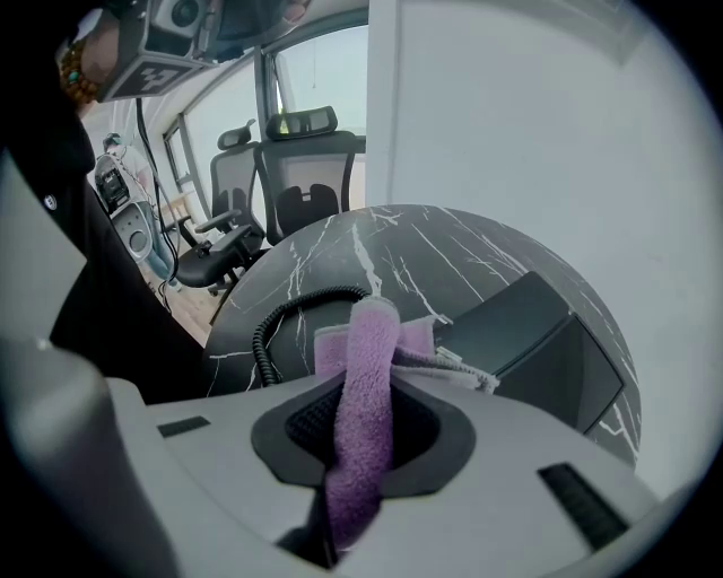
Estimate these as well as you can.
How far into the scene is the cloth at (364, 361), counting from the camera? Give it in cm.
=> The cloth at (364, 361) sits about 9.0 cm away.
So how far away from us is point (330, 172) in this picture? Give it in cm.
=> 72.8 cm from the camera.
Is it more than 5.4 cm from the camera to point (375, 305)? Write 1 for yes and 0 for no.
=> 1
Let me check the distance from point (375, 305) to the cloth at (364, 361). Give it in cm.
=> Around 3.4 cm, point to point.
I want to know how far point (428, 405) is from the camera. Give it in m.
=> It's about 0.061 m away.
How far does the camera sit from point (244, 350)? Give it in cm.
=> Estimated at 16.2 cm.
